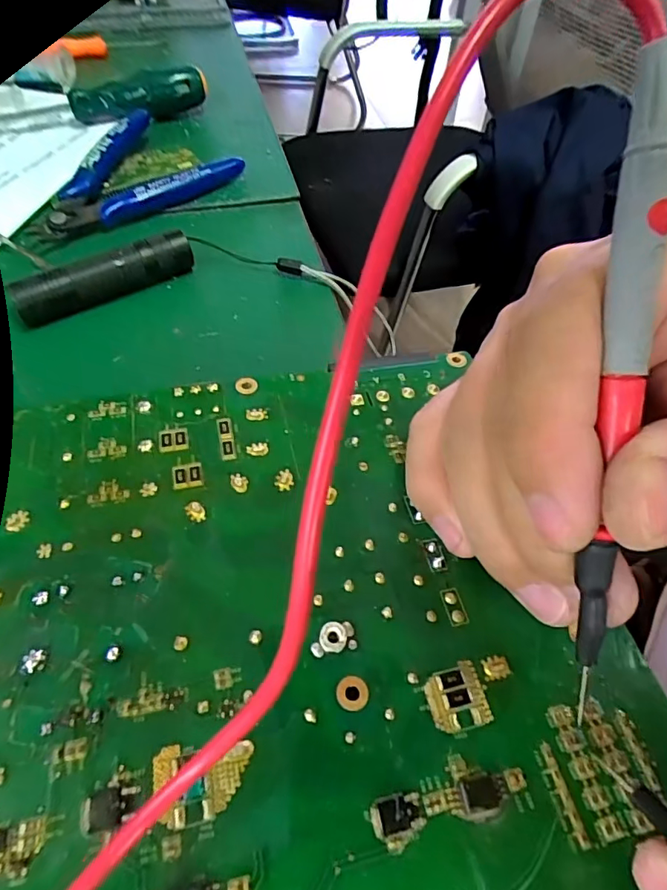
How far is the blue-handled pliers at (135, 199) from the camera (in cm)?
28.6
